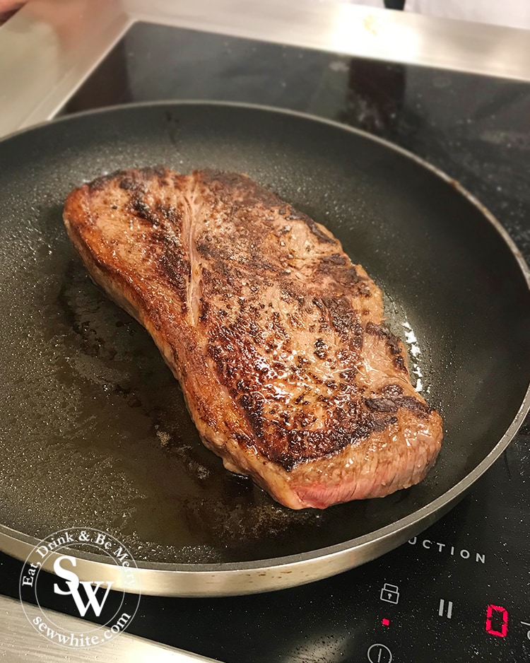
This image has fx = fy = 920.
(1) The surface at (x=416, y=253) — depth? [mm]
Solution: 435 millimetres
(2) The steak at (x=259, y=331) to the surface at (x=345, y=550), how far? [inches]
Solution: 3.7 inches
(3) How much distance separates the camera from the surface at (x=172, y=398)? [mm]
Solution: 370 millimetres
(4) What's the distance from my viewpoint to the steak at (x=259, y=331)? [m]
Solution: 0.351 metres
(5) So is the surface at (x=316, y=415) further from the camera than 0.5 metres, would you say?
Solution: no
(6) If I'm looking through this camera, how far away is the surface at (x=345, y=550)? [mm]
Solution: 295 millimetres
